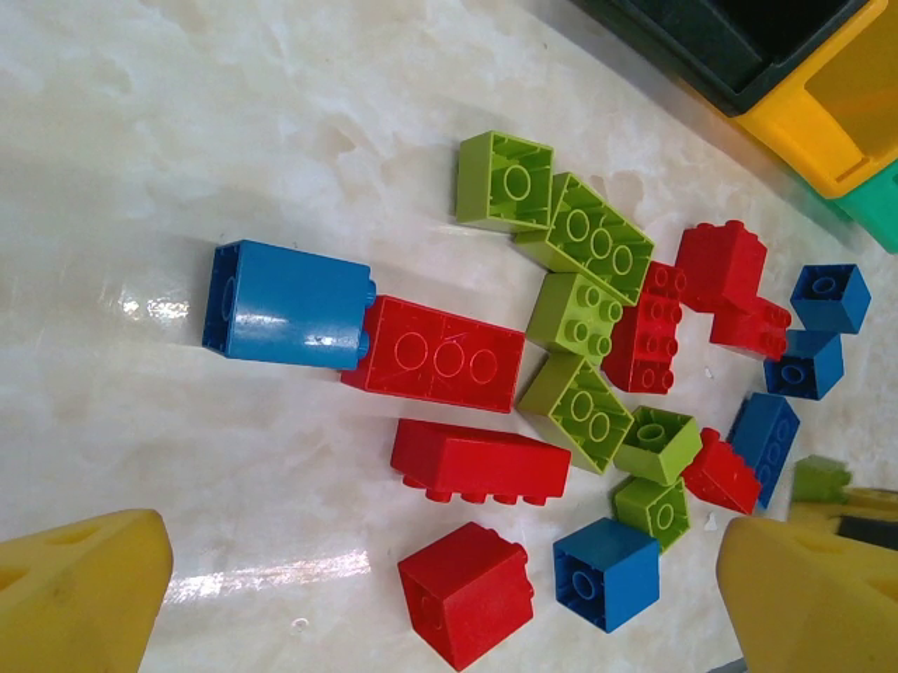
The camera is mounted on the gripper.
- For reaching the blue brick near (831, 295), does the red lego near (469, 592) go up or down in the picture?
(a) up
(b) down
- a
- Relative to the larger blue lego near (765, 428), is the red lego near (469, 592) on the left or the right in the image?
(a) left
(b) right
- a
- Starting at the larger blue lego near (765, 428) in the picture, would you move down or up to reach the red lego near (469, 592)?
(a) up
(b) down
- b
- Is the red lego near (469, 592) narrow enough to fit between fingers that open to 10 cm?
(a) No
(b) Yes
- b
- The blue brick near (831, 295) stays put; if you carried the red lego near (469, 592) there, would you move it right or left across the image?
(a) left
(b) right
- b
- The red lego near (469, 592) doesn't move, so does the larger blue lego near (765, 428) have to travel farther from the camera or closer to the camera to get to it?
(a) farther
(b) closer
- b
